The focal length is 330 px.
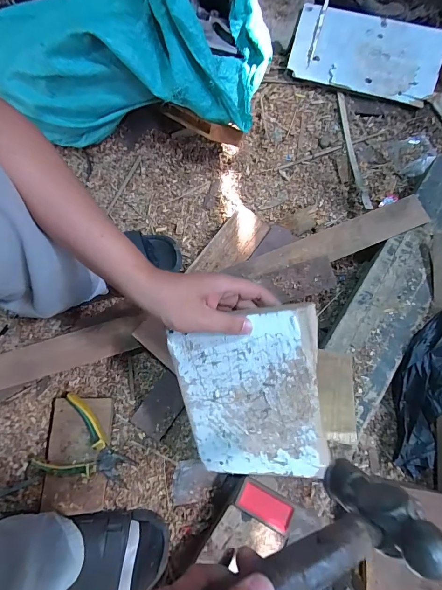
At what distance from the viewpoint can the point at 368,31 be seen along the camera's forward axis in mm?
734

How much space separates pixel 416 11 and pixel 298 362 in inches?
39.54

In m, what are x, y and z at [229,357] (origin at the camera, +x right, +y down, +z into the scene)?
(0.010, 0.075, 0.395)

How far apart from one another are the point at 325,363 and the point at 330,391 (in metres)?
0.039

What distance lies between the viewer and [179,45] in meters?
0.541

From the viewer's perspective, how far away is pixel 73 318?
2.066ft

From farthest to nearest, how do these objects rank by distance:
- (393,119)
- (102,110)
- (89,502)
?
(393,119), (102,110), (89,502)

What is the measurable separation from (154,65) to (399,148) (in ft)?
1.816

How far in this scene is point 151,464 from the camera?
54.9 cm

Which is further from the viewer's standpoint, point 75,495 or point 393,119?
point 393,119

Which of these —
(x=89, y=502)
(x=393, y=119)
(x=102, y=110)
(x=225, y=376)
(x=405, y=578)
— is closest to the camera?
(x=225, y=376)

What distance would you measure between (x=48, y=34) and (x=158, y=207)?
1.146ft

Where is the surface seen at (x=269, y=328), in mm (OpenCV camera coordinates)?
(55, 37, 365)

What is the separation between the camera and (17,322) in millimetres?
632

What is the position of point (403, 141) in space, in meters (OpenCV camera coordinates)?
(0.419, -0.355, 0.735)

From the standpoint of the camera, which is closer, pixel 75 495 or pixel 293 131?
pixel 75 495

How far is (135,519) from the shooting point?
51.5 cm

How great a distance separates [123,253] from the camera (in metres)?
0.349

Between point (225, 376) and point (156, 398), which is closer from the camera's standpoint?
point (225, 376)

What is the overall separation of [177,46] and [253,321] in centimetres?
49.6

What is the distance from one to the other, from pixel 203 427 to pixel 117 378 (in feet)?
0.737

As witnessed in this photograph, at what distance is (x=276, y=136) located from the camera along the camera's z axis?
750mm

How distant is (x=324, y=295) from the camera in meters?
0.631
